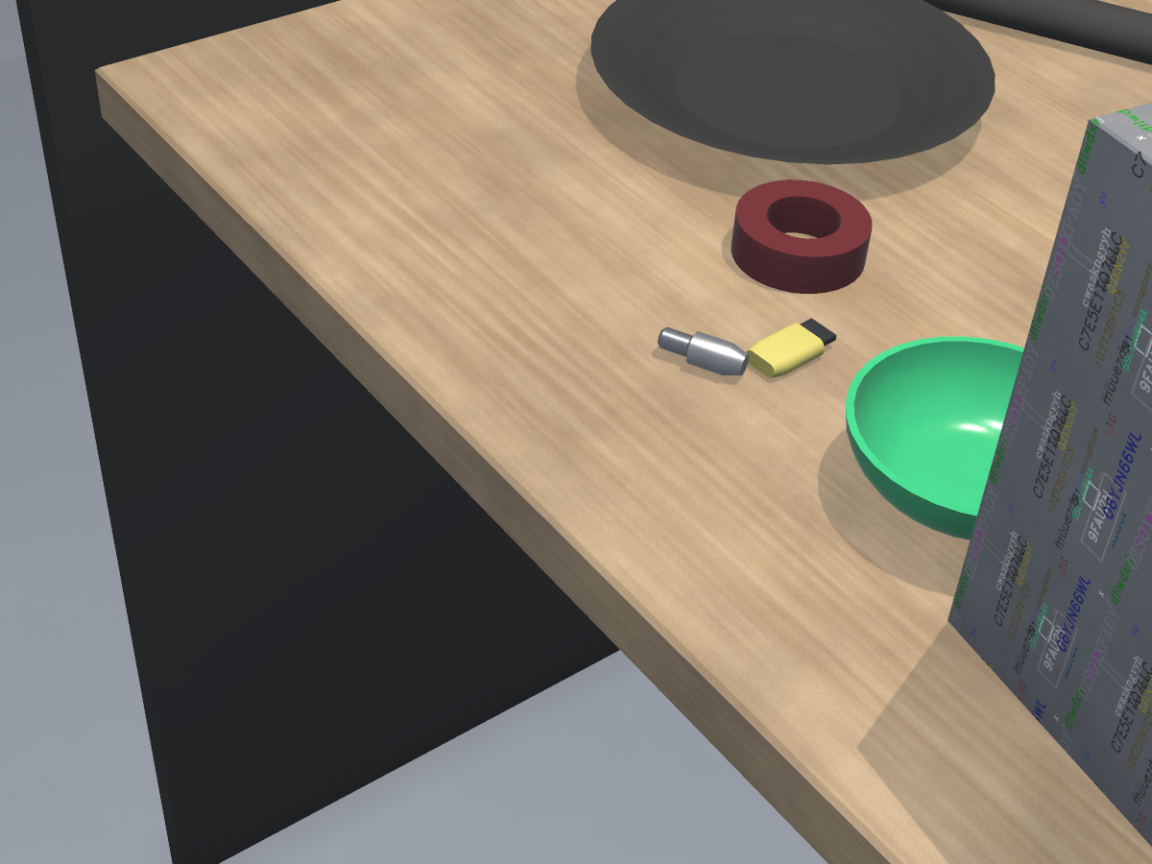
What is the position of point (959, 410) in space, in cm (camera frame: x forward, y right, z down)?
(65.2, 14.6, -0.8)

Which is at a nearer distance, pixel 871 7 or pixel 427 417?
pixel 427 417

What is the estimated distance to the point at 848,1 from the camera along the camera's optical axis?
0.889 metres

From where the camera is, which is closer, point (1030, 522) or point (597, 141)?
point (1030, 522)

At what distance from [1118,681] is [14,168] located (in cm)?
182.9

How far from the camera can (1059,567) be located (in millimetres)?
516

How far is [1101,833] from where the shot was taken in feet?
1.697

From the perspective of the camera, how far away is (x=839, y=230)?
0.721 meters

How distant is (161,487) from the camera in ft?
3.555

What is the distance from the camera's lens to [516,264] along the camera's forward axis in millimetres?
724

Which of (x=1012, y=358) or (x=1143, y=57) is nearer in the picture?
(x=1012, y=358)

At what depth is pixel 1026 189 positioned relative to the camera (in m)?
0.789

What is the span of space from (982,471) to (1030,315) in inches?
4.37

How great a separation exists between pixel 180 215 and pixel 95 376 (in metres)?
0.111

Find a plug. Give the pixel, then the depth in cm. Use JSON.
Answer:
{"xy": [706, 351], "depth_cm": 66.8}

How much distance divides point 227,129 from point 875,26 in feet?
1.095

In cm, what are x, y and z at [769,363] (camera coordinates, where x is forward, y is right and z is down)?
(67.0, 7.6, -2.7)

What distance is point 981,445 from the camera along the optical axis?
2.113 feet
